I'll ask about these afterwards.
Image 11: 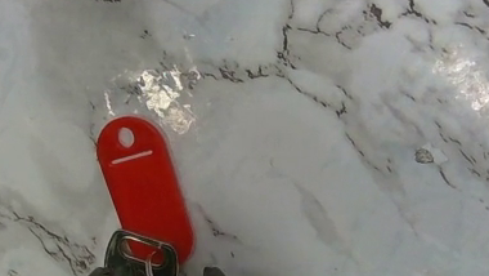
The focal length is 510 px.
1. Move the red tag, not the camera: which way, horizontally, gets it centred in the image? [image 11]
right
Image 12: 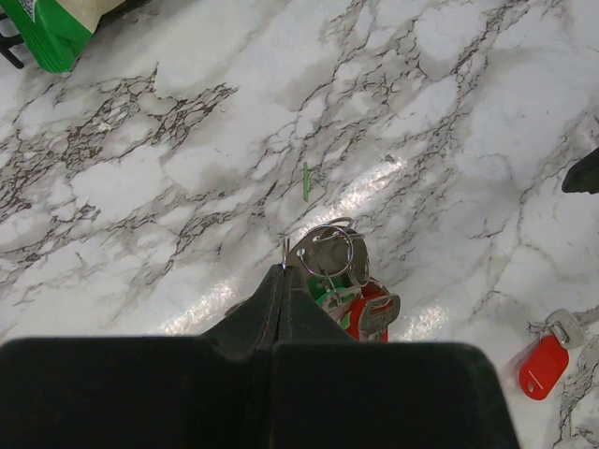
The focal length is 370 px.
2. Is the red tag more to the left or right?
right
